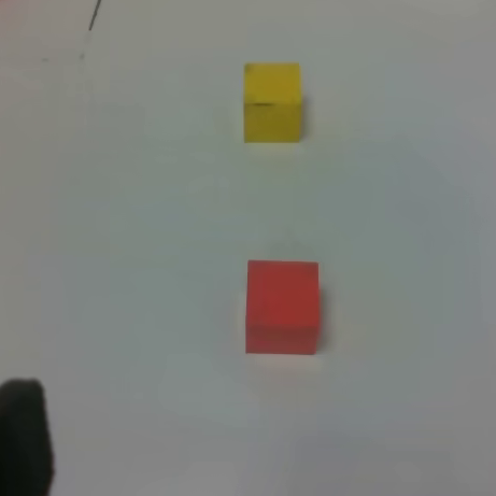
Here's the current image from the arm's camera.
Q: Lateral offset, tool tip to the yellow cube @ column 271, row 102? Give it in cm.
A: Should be 2.3 cm right.
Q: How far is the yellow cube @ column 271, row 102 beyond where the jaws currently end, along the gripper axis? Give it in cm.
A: 34.9 cm or so.
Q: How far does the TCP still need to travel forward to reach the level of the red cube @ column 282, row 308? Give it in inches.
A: About 8.4 in, forward only.
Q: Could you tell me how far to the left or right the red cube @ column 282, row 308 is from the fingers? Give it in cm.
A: Just about 2.2 cm right.
